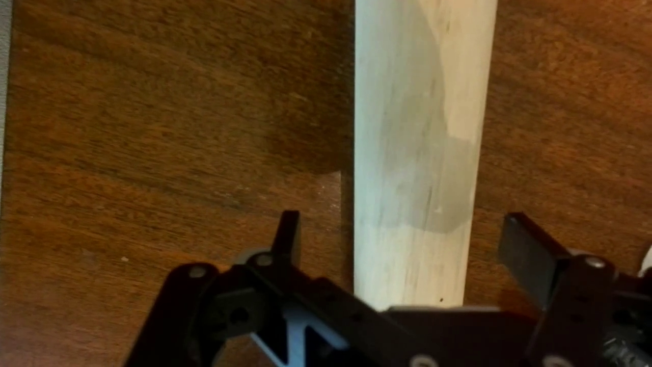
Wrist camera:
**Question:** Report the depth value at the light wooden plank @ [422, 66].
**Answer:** 148 mm

